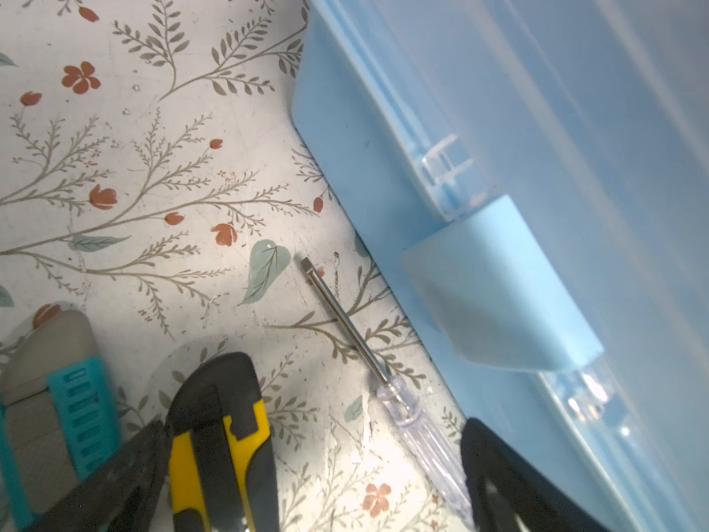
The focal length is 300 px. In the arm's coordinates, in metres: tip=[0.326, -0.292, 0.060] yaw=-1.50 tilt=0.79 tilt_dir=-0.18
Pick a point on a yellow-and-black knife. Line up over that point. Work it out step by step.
Yellow-and-black knife: at (219, 442)
Where the gripper would land: (285, 414)
Gap right in the picture ≈ -0.028 m
Gap up in the picture ≈ -0.006 m
Picture right, in the arm's axes = (cos(yaw), sin(yaw)) = (cos(-1.50), sin(-1.50)) = (0.071, -0.997)
Picture up, in the arm's axes = (-sin(yaw), cos(yaw)) = (0.997, 0.071)
Move = gap right × picture right + gap up × picture up = -0.028 × (0.071, -0.997) + (-0.006) × (0.997, 0.071) = (-0.008, 0.027) m
Goal = tip + move = (0.326, -0.292) + (-0.008, 0.027) = (0.318, -0.265) m
Distance to move = √((-0.008)² + 0.027²) = 0.028 m
Already lined up (within 0.02 m)? 0.028 ≥ 0.02, so no
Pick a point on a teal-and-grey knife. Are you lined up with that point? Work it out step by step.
Teal-and-grey knife: at (57, 404)
Where the gripper would land: (285, 414)
Gap right in the picture ≈ -0.085 m
Gap up in the picture ≈ 0.008 m
Picture right, in the arm's axes = (cos(yaw), sin(yaw)) = (cos(-1.50), sin(-1.50)) = (0.071, -0.997)
Picture up, in the arm's axes = (-sin(yaw), cos(yaw)) = (0.997, 0.071)
Move = gap right × picture right + gap up × picture up = -0.085 × (0.071, -0.997) + 0.008 × (0.997, 0.071) = (0.002, 0.085) m
Goal = tip + move = (0.326, -0.292) + (0.002, 0.085) = (0.328, -0.207) m
Distance to move = √(0.002² + 0.085²) = 0.085 m
Lined up (within 0.02 m)? 0.085 ≥ 0.02, so no
